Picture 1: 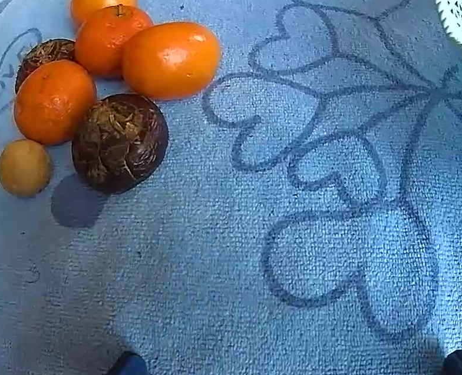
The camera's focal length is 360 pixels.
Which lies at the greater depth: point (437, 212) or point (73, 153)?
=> point (73, 153)
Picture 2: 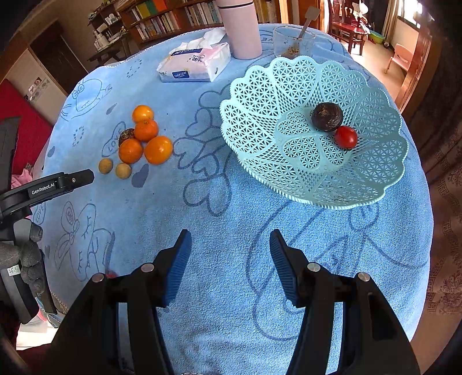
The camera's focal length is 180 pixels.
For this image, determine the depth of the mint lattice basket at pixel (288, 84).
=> approx. 21.1 centimetres
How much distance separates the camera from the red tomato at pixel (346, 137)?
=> approx. 16.4 centimetres
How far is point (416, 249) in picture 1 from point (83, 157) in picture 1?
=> approx. 12.6 centimetres
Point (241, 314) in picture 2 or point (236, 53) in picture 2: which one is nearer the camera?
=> point (241, 314) in picture 2
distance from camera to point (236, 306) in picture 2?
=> approx. 15.3 centimetres
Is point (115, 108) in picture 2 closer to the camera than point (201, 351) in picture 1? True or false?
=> false
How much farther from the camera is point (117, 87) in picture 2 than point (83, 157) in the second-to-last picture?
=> 23.8 centimetres
